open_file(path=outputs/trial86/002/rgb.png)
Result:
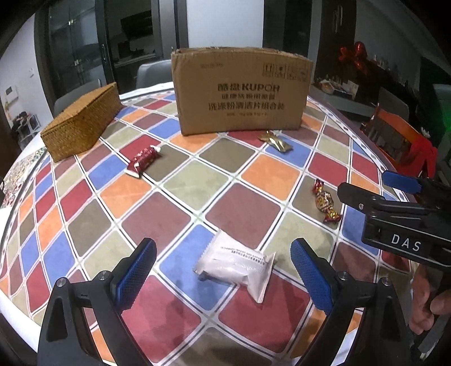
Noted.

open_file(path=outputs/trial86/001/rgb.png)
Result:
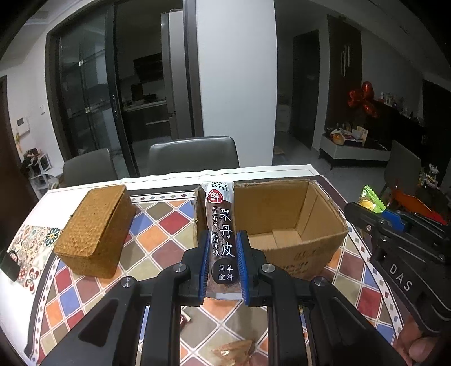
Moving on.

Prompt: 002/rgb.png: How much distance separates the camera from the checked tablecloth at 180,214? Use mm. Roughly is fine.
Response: Looks like 194 millimetres.

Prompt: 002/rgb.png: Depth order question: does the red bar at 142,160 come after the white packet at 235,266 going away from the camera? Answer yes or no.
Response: yes

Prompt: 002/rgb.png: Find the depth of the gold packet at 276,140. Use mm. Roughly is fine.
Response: Roughly 280 millimetres from the viewpoint.

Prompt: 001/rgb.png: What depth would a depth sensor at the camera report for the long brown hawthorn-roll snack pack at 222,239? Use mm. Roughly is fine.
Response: About 110 millimetres.

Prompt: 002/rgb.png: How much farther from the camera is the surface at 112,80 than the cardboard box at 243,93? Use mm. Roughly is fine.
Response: My estimate is 886 millimetres.

